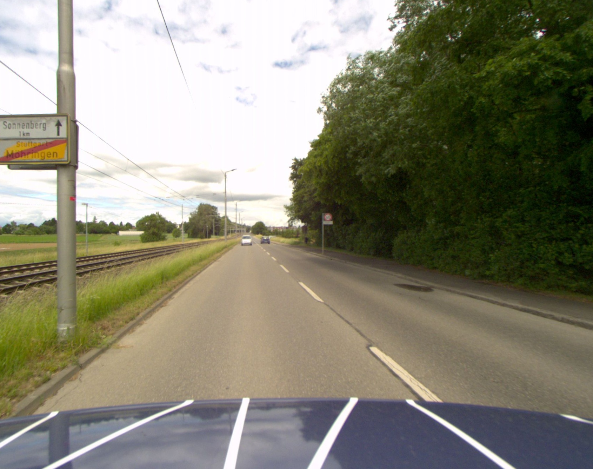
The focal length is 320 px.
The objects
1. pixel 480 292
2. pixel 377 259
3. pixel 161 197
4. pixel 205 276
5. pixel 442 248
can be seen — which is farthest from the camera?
pixel 161 197

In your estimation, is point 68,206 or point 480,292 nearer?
point 68,206

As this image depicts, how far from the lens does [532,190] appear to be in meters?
10.3

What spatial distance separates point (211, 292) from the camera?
9.20 m

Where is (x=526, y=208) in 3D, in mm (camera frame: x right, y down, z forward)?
(6268, -718, 10124)

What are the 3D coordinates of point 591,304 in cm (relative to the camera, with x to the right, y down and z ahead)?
(658, 162, 849)

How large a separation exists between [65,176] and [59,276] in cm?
1161

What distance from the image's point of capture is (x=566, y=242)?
896 centimetres

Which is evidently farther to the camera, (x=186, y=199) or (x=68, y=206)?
(x=186, y=199)

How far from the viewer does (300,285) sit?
10.6 meters

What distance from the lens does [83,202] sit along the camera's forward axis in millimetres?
28681

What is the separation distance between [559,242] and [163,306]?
32.4 ft

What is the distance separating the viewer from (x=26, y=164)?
3582 mm

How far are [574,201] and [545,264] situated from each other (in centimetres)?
170

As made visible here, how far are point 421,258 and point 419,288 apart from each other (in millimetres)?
5088

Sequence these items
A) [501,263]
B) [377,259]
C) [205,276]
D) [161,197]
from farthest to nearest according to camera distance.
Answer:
[161,197] > [377,259] > [205,276] > [501,263]

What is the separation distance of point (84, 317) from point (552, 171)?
1059 cm

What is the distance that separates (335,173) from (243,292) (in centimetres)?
921

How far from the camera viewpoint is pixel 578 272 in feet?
30.7

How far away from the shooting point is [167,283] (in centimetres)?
975

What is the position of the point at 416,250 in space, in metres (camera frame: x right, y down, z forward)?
(5.40, 0.79, 16.05)

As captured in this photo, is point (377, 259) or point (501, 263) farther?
point (377, 259)

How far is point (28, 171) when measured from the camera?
141 inches
